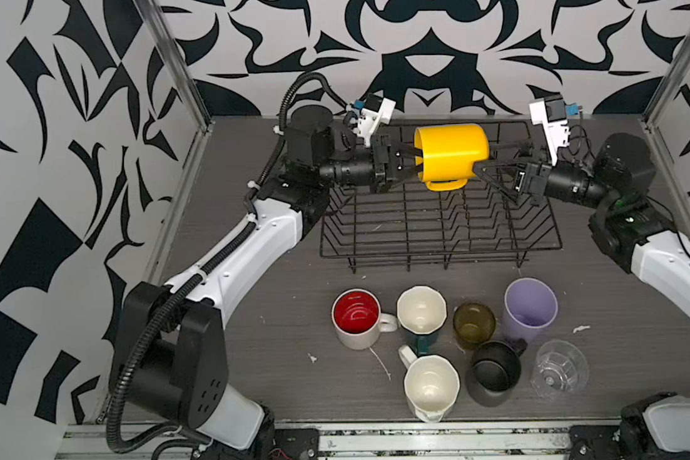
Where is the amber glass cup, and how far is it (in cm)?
(474, 325), 87.6 cm
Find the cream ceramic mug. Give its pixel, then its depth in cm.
(431, 383), 81.1 cm
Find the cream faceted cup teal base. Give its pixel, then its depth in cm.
(422, 313), 87.8 cm
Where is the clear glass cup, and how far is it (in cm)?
(562, 370), 83.1 cm
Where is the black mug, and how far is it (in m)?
(492, 377), 0.829 m
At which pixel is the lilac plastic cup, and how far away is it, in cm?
(530, 302), 81.4 cm
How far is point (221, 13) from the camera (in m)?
1.047
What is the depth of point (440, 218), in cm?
101.4
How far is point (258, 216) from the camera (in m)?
0.573
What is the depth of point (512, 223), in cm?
101.4
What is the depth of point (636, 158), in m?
0.584
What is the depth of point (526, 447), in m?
0.765
